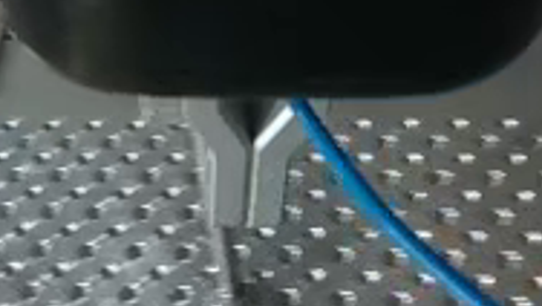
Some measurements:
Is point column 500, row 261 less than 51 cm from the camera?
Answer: Yes
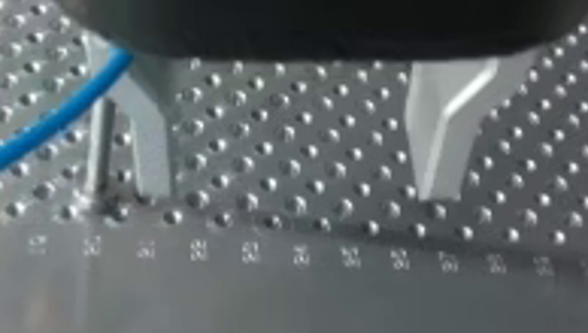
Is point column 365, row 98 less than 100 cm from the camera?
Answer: Yes
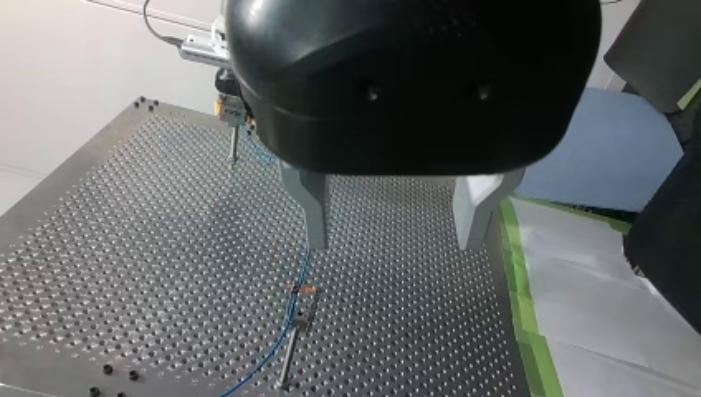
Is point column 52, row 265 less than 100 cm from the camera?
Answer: Yes
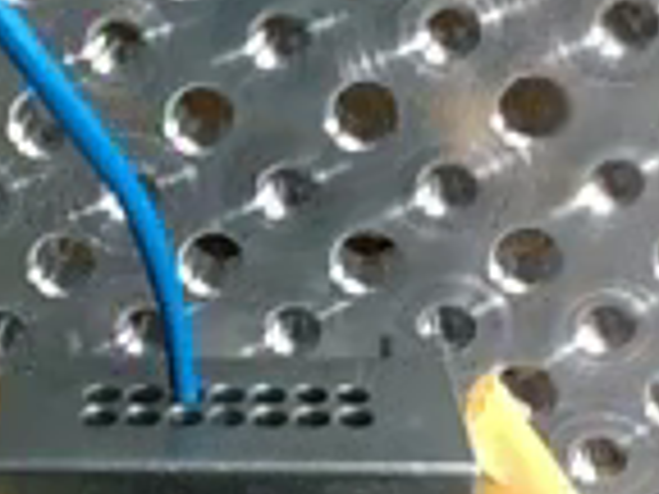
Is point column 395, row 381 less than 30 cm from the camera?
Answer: Yes
